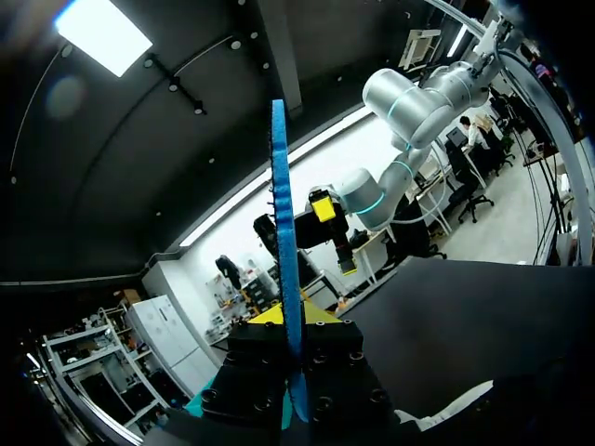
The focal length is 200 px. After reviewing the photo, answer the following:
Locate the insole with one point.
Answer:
(284, 242)

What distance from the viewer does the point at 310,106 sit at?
3.021 m

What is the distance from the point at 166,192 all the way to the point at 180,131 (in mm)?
1273

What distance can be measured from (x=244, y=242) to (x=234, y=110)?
2.236 m

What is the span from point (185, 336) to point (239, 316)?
3.527 ft

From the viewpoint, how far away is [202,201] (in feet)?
10.326

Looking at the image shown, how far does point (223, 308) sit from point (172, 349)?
52.14 inches

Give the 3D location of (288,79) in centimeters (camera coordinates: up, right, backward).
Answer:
(191.5, -8.9, -200.1)

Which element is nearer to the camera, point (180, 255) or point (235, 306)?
point (235, 306)

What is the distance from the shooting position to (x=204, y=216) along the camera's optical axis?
10.281 feet

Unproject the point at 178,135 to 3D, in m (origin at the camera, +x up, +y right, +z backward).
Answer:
(1.256, -1.577, -2.100)

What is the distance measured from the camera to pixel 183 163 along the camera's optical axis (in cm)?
262.8

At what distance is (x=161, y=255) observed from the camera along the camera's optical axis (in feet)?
10.312

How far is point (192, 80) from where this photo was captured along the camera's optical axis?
1508 mm

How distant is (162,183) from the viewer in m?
2.616

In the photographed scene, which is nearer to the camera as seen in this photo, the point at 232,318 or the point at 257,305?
the point at 257,305

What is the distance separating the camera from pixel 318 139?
308.5 cm

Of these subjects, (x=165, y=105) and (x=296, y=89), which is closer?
(x=165, y=105)
